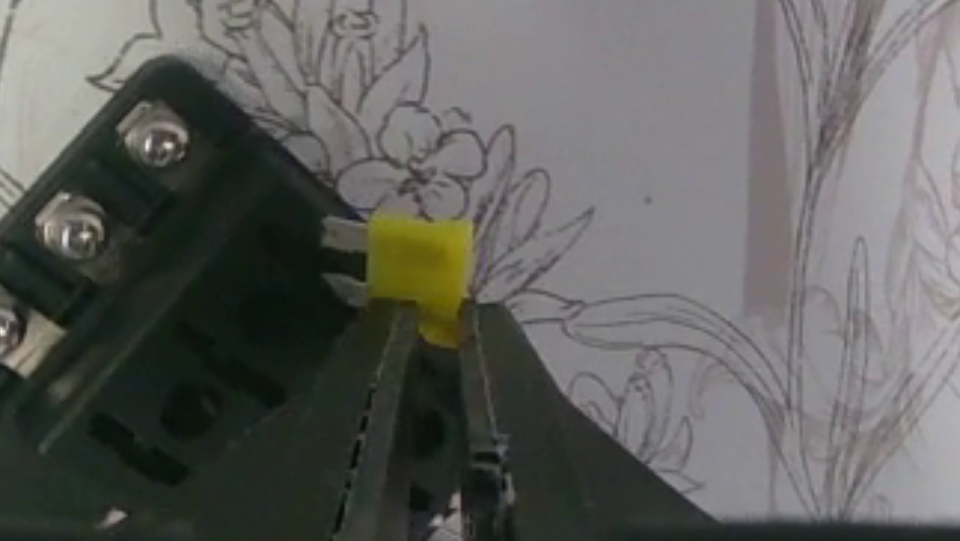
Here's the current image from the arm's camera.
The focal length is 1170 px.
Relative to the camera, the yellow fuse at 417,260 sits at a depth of 138 mm.
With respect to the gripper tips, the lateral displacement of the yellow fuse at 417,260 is 2 mm to the right.
